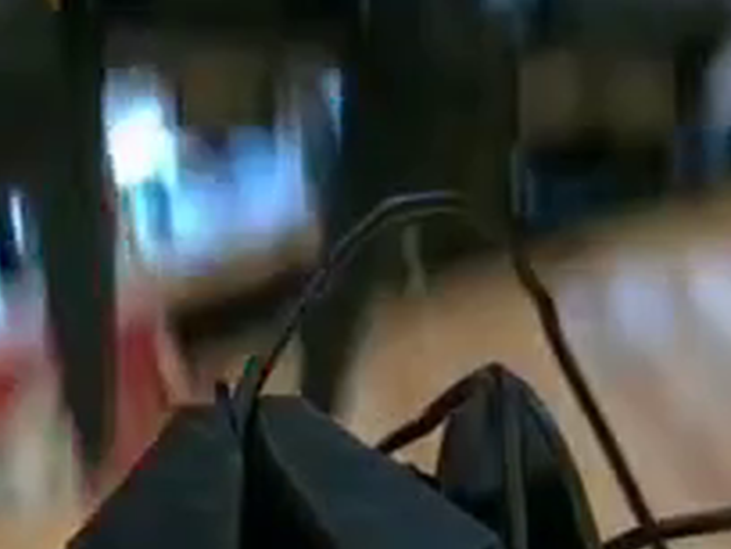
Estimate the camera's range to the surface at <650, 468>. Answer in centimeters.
Approximately 46.2 centimeters
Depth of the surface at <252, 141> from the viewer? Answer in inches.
Approximately 9.4 inches
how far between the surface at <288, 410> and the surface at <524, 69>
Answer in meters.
Approximately 0.138 meters
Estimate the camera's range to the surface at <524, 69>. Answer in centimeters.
Approximately 22.6 centimeters
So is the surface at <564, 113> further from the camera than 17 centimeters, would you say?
Yes
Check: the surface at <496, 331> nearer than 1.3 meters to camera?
Yes
